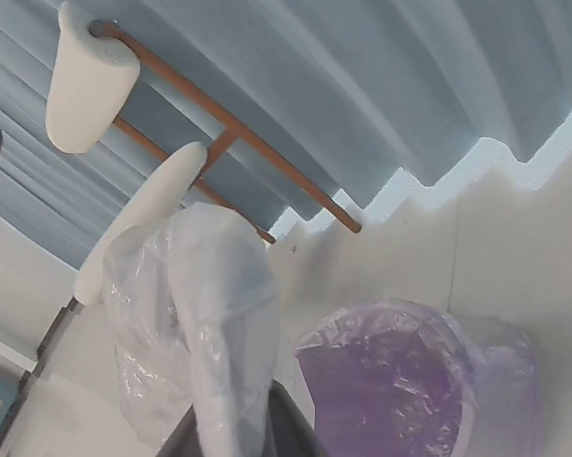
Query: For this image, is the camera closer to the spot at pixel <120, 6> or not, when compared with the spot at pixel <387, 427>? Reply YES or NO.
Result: NO
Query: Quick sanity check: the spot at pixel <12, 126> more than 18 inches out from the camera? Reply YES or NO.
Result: YES
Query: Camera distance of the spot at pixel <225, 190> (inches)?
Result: approximately 39.1 inches
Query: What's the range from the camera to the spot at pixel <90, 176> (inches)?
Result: approximately 49.0 inches
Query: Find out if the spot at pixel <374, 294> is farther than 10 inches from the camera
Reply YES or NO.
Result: YES
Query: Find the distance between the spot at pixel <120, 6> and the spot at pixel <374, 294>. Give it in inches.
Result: approximately 32.1 inches
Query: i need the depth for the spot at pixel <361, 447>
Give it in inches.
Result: approximately 13.7 inches
